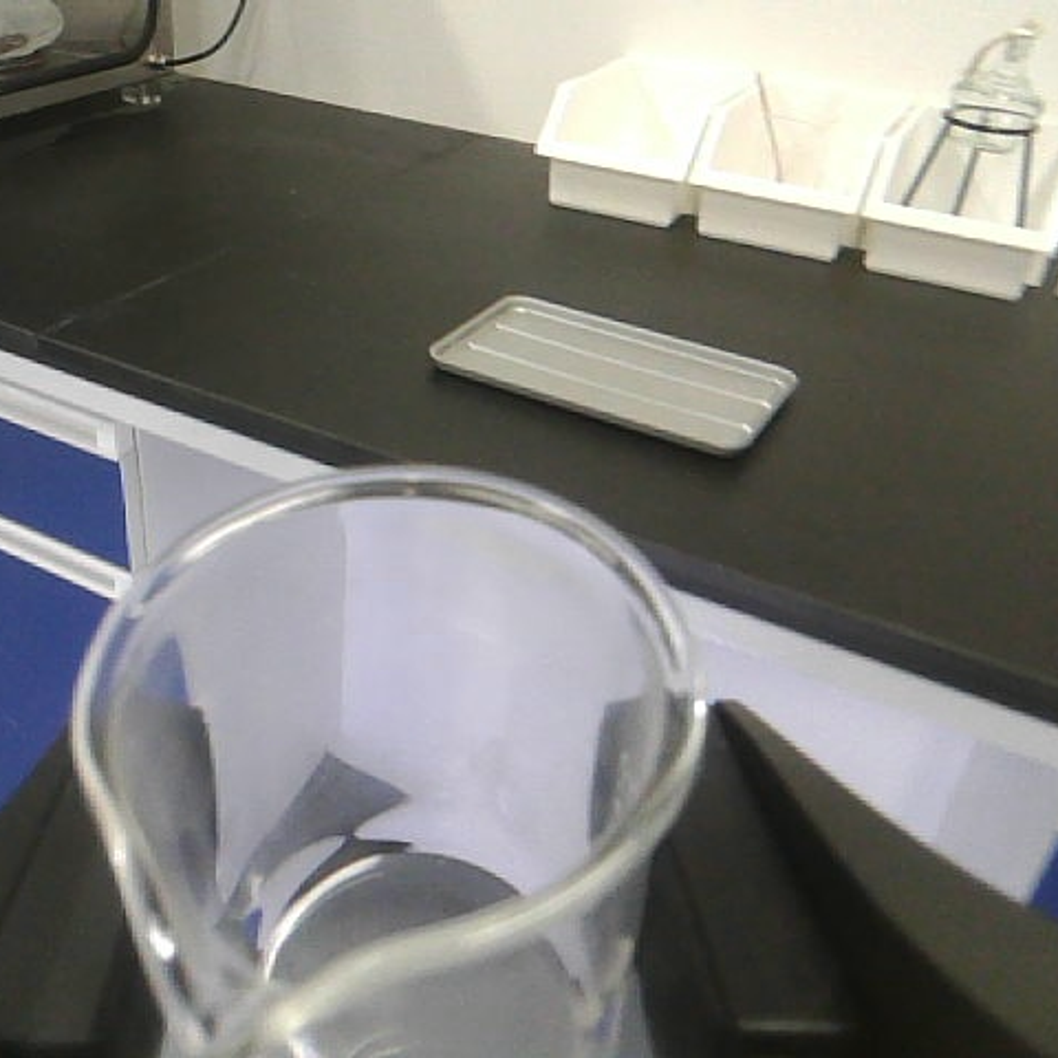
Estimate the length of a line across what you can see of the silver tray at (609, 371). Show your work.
Actual span: about 23.9 cm
Edges: (456, 328), (770, 416)
Span in the image = sqrt((770 - 456)^2 + (416 - 328)^2) = 326 px
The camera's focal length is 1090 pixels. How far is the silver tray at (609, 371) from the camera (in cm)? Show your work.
Depth = focal length * actual span / span in the image = 1090 * 23.9 / 326 = 79.9 cm
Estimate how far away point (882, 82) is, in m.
1.145
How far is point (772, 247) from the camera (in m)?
1.059
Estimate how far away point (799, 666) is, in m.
0.606
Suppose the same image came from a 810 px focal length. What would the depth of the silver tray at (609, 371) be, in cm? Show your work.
Depth = focal length * actual span / span in the image = 810 * 23.9 / 326 = 59.4 cm
